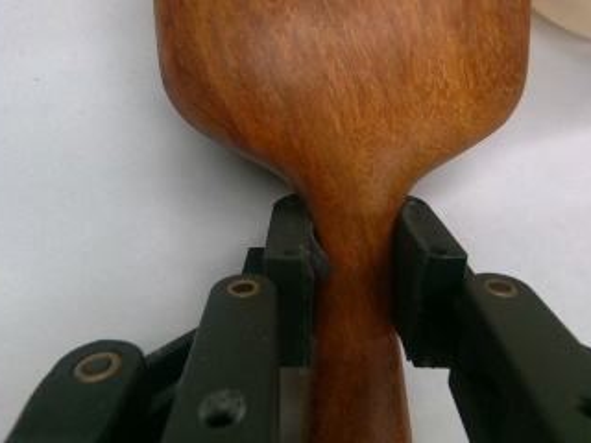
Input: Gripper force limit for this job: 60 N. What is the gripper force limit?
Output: 60 N
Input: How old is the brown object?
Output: I can't tell its age from a photo.
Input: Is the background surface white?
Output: Yes, it's white.
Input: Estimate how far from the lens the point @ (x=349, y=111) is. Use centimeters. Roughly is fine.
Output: Approx. 7 cm.
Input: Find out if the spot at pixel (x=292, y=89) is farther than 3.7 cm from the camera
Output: Yes.
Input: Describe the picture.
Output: A dark gripper's two jaws are on either side of the narrow part of a brown wooden utensil, over a white surface.
